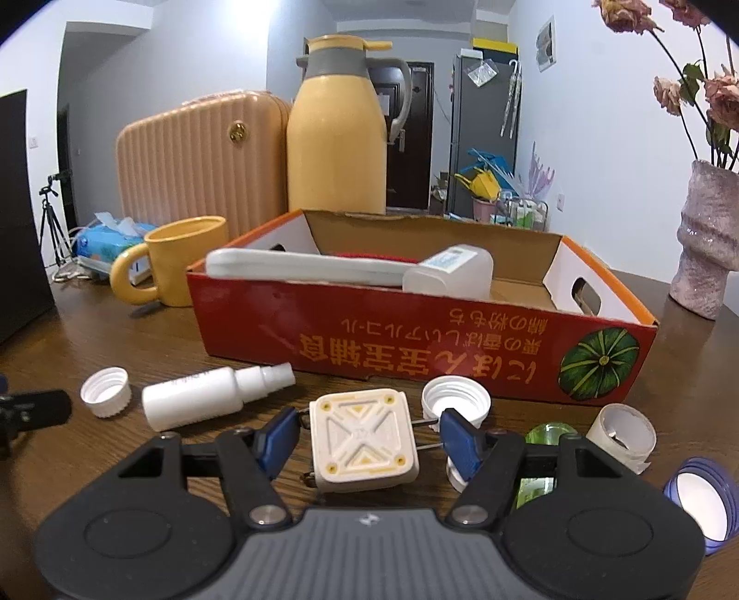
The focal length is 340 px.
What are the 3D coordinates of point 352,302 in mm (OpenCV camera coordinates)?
(-11, -18, 199)

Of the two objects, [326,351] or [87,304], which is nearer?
[326,351]

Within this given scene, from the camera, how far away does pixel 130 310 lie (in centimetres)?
32.3

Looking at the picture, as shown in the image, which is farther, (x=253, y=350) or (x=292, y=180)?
(x=292, y=180)

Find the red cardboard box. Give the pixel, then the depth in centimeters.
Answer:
(416, 342), 20.6 centimeters

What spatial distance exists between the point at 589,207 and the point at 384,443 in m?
1.555

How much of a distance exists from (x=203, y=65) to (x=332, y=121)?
2.900 meters

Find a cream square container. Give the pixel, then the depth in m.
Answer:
(363, 441), 0.124 m

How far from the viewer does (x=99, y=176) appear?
2579 millimetres

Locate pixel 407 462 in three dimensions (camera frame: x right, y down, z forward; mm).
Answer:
(13, 47, 120)

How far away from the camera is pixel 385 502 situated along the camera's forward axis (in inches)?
5.71

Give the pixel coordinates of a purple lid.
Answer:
(702, 496)

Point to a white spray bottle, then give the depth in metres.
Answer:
(208, 402), 0.183 metres

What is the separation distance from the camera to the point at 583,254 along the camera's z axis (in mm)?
301

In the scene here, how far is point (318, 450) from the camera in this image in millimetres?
120

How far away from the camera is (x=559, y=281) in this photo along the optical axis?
34.8 cm

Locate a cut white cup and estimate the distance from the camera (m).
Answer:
(621,434), 0.159 m

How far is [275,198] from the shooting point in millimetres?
439

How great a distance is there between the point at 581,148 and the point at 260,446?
5.829 ft

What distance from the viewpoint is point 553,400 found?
21.0 centimetres

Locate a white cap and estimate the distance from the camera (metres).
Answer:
[105,391], 0.194 metres

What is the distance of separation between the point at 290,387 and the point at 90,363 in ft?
0.671
